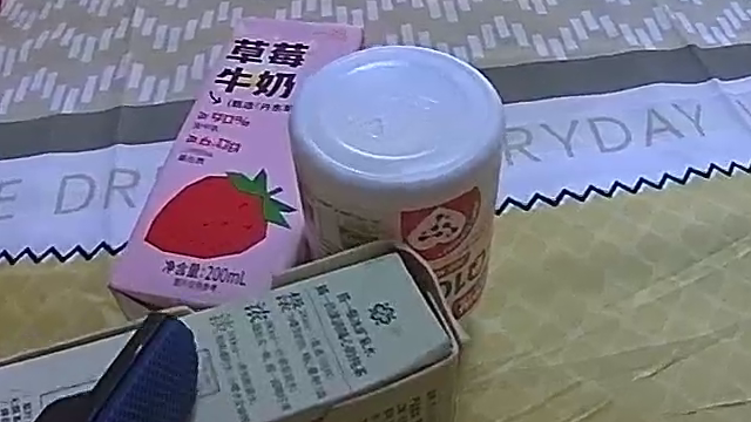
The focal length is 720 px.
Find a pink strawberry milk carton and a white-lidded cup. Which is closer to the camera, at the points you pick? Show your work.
Pink strawberry milk carton: pixel (223, 224), depth ~ 18.1 cm
White-lidded cup: pixel (399, 134), depth ~ 14.7 cm
Comparison: 14.7 < 18.1
Answer: white-lidded cup
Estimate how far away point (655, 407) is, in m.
0.191
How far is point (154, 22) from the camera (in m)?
0.308
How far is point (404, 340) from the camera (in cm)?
12.5
